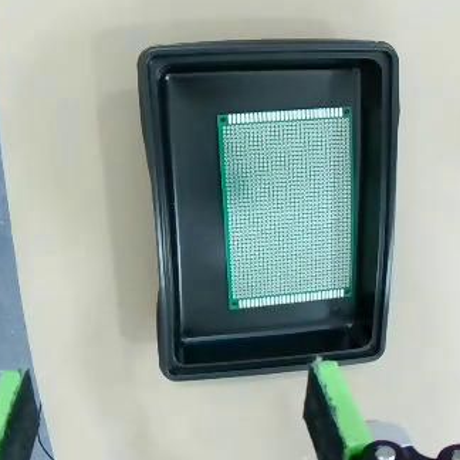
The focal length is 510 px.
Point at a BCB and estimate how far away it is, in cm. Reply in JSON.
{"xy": [287, 209], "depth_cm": 29.7}
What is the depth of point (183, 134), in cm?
28.4
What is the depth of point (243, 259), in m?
0.305
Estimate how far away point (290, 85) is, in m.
0.277
